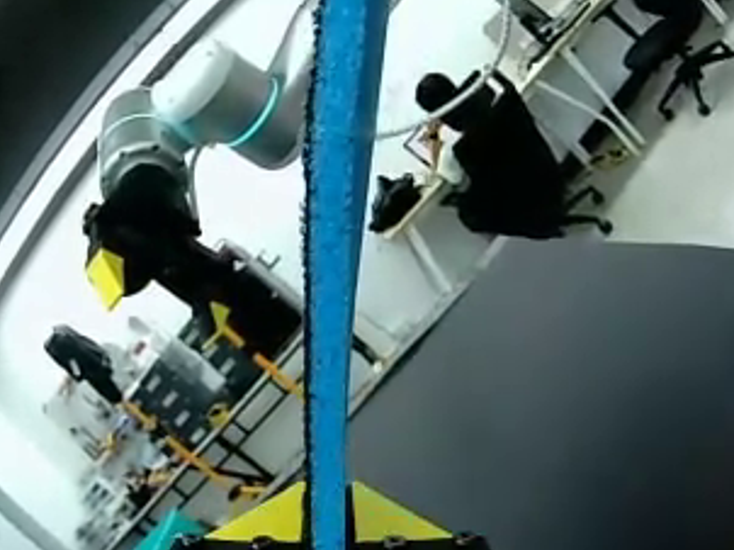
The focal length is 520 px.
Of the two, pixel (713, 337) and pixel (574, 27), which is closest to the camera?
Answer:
pixel (713, 337)
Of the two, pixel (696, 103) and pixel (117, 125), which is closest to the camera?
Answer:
pixel (117, 125)
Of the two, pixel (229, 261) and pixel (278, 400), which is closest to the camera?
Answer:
pixel (229, 261)
